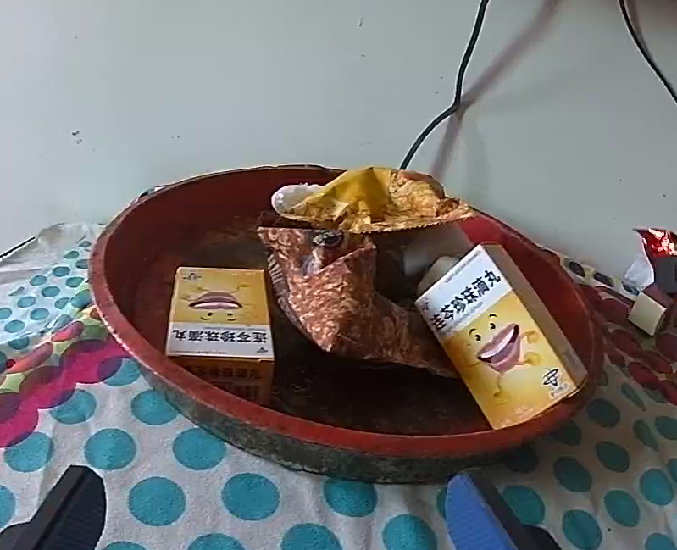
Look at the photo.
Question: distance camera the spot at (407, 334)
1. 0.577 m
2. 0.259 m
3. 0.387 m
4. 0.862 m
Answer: 2. 0.259 m

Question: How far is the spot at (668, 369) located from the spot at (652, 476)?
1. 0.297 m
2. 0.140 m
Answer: 2. 0.140 m

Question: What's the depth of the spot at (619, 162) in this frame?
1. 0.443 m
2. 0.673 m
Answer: 1. 0.443 m

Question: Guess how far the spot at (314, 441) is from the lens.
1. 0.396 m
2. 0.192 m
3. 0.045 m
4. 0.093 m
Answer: 2. 0.192 m

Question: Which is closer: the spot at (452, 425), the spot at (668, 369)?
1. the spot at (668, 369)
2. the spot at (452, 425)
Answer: 2. the spot at (452, 425)

